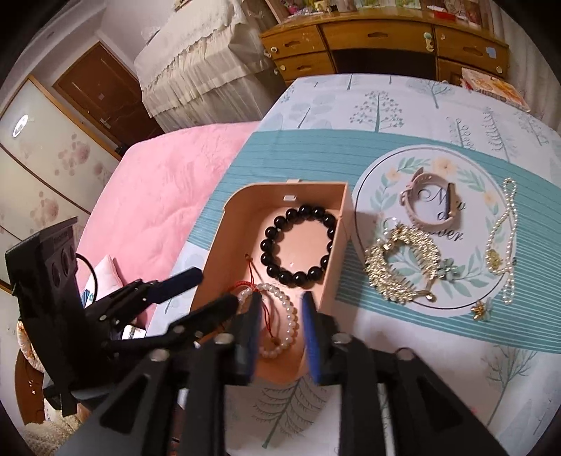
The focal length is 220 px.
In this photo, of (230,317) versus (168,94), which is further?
(168,94)

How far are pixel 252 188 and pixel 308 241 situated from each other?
84mm

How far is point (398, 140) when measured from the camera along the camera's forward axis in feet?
0.759

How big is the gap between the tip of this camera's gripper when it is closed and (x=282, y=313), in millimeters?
81

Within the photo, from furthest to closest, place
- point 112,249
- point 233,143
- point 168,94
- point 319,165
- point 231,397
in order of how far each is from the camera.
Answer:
point 168,94, point 112,249, point 233,143, point 319,165, point 231,397

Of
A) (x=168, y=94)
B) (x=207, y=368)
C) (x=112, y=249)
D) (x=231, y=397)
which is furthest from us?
(x=168, y=94)

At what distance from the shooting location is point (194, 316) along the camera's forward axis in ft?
0.408

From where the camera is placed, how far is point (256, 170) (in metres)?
0.313

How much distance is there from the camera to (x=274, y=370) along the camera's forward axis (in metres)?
0.168

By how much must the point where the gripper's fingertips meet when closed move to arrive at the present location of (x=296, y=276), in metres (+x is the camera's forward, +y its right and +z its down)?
(0.071, 0.013, -0.004)

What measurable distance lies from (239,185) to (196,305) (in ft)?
0.620

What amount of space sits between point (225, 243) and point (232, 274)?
1.47 inches

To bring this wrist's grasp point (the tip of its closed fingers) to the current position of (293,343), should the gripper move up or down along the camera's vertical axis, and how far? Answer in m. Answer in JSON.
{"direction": "down", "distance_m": 0.059}

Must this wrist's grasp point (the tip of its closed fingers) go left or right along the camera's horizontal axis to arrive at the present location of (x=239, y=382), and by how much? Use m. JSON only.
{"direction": "left", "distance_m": 0.017}

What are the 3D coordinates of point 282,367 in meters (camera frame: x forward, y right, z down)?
(0.180, 0.001, 0.119)

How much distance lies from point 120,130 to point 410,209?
3.345 metres

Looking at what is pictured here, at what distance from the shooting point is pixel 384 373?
2.37 inches

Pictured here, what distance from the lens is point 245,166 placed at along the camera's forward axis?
32.9cm

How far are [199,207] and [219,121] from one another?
1194 mm

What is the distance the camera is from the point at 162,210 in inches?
24.97

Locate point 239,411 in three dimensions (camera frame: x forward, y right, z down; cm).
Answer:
(17.6, -4.6, 18.5)

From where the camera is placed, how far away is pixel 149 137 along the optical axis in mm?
2407

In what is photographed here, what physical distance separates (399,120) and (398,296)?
0.249 metres

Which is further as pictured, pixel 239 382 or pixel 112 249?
pixel 112 249

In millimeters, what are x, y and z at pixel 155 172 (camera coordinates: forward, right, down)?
(801, -561, -309)

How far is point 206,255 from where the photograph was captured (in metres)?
0.285

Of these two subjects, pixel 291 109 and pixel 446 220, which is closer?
pixel 446 220
